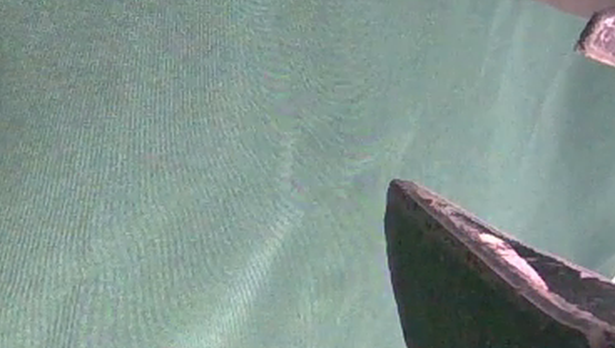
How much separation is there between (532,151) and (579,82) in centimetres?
6.1

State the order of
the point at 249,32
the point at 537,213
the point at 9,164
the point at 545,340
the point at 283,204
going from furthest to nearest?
the point at 537,213, the point at 283,204, the point at 249,32, the point at 9,164, the point at 545,340

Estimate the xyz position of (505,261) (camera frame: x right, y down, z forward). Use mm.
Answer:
(27, 12, 107)

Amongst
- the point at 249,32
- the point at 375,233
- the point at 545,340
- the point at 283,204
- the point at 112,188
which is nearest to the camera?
the point at 545,340

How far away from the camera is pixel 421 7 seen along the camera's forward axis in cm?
27.6

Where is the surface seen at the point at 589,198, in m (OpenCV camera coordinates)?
(0.168, 0.013, 0.478)

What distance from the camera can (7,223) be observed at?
0.514ft

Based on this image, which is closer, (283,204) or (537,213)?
(283,204)

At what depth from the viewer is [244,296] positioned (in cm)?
23.6

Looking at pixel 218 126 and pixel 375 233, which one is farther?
pixel 375 233

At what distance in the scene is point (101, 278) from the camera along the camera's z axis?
0.605 feet

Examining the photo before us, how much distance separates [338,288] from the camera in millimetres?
281

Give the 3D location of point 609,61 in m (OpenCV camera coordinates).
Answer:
(0.097, -0.038, 0.253)

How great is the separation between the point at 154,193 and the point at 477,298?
0.105 meters

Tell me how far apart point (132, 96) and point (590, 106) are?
346 millimetres

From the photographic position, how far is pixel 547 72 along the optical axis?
1.283ft

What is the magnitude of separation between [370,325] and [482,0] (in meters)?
0.142

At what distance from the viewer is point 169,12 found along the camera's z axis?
0.176 meters

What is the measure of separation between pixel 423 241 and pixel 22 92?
8.8cm

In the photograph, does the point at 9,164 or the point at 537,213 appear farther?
the point at 537,213

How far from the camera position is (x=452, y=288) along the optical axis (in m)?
0.118

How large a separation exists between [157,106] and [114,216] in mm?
30

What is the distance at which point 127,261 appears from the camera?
0.191 meters
